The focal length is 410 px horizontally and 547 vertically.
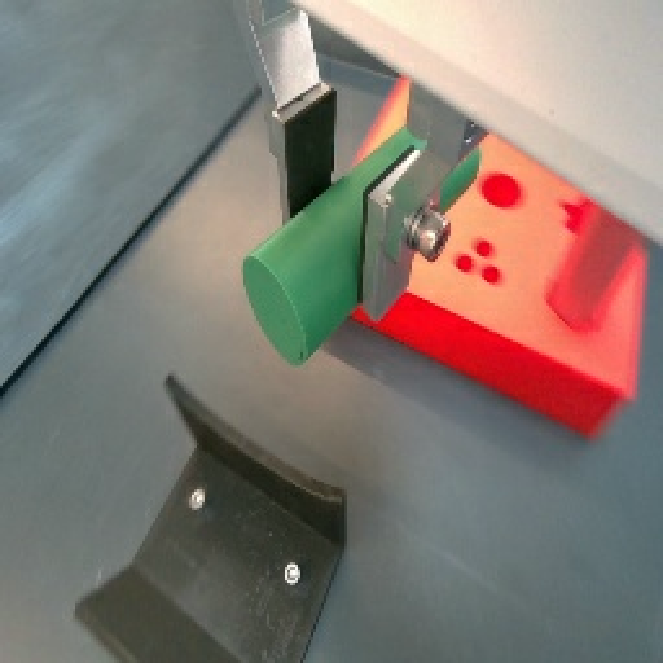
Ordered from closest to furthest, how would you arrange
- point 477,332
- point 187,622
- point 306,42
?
point 306,42, point 187,622, point 477,332

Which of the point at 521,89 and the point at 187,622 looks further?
the point at 187,622

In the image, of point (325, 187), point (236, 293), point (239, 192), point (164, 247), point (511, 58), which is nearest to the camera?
point (511, 58)

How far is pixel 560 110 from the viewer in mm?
60

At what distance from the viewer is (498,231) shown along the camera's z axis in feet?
1.042

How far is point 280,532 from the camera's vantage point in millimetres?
266

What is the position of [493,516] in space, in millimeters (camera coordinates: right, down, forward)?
(114, 94, 270)

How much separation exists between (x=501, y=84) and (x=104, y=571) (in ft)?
1.003

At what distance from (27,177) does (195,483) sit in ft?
0.848

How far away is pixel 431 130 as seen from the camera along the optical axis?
0.335 ft

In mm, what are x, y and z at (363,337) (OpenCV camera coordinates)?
(33, 4, 339)

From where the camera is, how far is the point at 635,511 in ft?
0.878

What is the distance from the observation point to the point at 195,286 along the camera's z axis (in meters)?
0.373

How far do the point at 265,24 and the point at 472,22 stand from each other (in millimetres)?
76

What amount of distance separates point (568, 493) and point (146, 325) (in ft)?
1.134

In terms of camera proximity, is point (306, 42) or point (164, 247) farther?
point (164, 247)

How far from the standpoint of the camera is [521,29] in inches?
2.39

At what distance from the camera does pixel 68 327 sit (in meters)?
0.358

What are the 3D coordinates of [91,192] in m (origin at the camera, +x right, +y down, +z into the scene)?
(-0.220, -0.099, 0.380)

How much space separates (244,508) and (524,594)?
183 millimetres

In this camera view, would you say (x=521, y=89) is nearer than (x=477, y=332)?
Yes

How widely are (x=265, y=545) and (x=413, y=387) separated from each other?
0.140 meters

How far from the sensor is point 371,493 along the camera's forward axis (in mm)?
281
